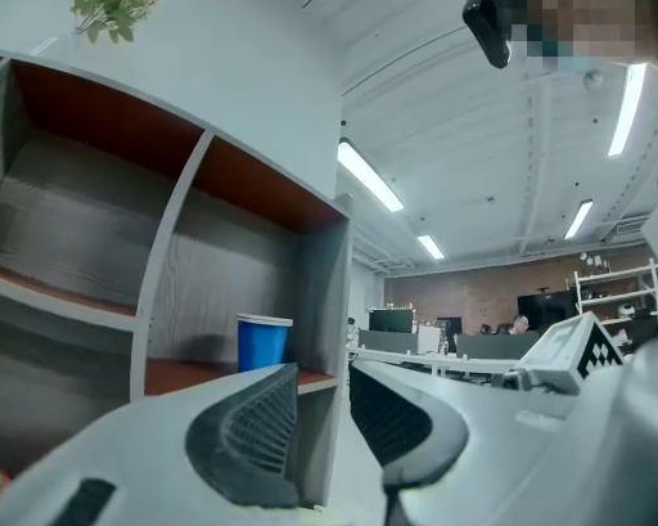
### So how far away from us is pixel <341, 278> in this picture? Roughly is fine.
About 32 cm from the camera.

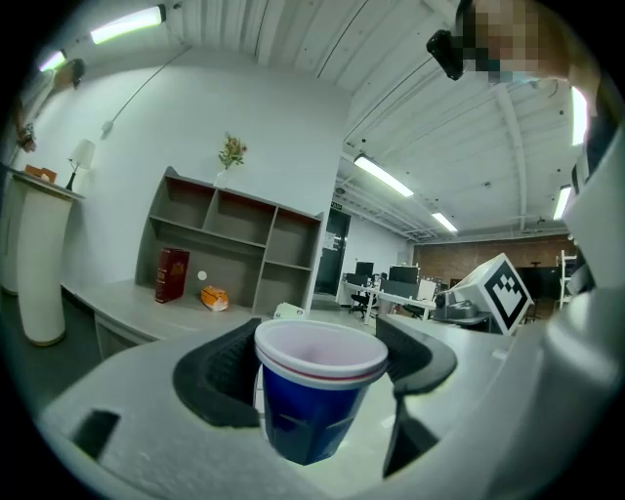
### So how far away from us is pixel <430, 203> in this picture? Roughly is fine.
About 289 cm from the camera.

